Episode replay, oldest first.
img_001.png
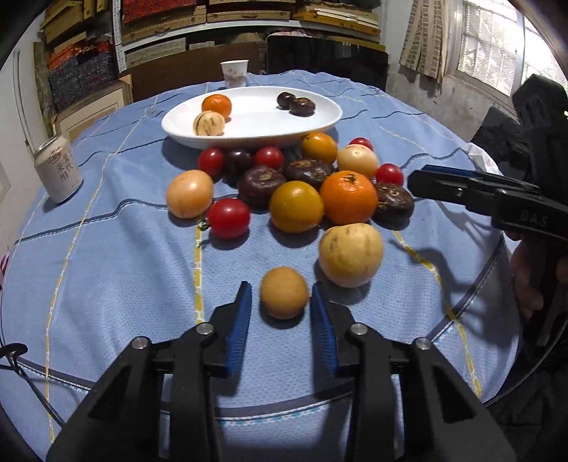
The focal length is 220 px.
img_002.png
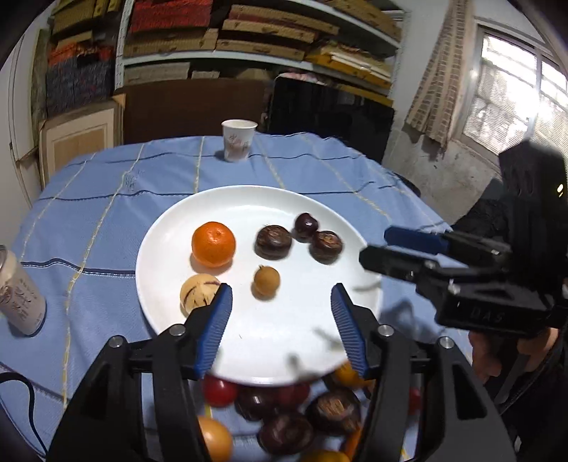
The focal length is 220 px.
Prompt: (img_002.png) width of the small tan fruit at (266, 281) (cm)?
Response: 2.5 centimeters

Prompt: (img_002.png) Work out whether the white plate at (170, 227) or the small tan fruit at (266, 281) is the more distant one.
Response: the white plate

